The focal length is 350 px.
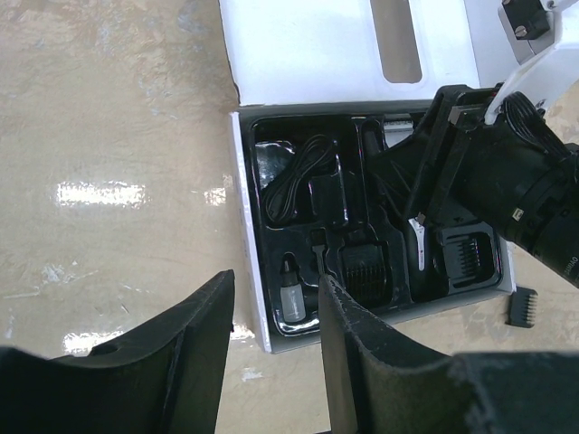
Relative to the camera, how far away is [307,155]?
351 millimetres

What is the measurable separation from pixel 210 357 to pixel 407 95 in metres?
0.320

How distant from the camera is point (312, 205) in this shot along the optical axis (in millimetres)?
342

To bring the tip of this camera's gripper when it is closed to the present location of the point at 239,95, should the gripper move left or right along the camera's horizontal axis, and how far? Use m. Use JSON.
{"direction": "left", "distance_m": 0.038}

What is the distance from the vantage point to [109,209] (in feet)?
1.045

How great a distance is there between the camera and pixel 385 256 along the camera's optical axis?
0.341 metres

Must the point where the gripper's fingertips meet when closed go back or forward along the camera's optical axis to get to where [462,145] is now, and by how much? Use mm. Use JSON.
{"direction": "forward", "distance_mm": 65}

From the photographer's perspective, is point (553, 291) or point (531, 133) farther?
point (553, 291)

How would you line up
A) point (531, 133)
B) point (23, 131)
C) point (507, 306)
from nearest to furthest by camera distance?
point (531, 133) → point (23, 131) → point (507, 306)

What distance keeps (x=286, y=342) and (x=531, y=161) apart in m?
0.223

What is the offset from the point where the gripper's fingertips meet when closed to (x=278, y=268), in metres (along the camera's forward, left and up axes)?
(0.158, 0.007, -0.018)

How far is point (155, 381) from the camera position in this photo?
0.060 metres

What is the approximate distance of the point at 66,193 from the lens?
30.9 centimetres

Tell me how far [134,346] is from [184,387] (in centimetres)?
1.4

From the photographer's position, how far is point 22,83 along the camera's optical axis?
0.304 m

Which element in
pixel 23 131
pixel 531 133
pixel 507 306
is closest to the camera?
pixel 531 133

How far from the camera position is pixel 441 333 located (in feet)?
1.350

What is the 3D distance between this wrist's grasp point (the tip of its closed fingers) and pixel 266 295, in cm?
15.7

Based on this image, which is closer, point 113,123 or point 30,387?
point 30,387

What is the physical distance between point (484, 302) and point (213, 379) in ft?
1.374

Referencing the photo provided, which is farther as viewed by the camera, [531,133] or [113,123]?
[113,123]

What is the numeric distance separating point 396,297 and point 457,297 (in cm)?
6.8

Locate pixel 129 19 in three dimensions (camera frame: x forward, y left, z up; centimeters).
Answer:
(33.1, 15.7, 19.0)

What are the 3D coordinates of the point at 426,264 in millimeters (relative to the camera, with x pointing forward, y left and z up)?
(361, -135, -46)

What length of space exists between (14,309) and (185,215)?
0.161 m

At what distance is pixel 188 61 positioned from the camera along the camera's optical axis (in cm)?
34.4

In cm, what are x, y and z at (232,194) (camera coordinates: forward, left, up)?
(35.1, 6.2, 2.5)
